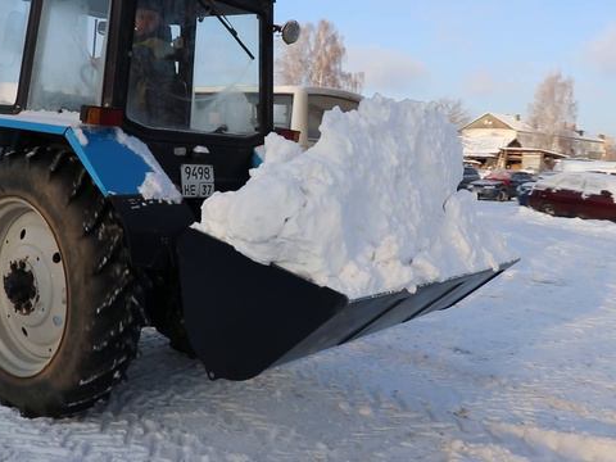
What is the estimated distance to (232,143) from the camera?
4.03 meters

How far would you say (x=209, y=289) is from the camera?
9.12 ft

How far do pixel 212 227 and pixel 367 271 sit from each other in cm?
65

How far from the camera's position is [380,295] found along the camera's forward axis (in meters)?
2.77

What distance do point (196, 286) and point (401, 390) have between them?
73.4 inches

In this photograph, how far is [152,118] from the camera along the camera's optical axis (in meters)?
3.60

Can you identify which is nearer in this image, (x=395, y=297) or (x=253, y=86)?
(x=395, y=297)

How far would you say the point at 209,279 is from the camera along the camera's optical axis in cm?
277

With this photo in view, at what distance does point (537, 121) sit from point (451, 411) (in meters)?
80.6

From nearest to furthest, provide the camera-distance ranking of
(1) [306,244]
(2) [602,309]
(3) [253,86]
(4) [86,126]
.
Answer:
1. (1) [306,244]
2. (4) [86,126]
3. (3) [253,86]
4. (2) [602,309]

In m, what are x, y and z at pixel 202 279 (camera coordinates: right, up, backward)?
(-0.43, -0.19, -2.78)

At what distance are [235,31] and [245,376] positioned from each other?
221cm

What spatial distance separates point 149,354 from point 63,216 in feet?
5.55

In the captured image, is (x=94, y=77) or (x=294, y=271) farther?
(x=94, y=77)

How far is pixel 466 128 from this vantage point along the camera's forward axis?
78.1 metres

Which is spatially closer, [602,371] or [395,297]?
[395,297]

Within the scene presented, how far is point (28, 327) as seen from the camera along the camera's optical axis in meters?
3.59

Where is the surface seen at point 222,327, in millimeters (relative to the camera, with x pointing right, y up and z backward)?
(-348, -396, -2820)

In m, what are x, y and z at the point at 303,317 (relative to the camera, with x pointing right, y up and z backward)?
(-0.02, -0.34, -2.68)

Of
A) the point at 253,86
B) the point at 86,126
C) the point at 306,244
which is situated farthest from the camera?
the point at 253,86

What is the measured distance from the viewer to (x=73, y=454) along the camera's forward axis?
306cm

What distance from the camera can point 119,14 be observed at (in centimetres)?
335

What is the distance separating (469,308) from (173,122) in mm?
3839
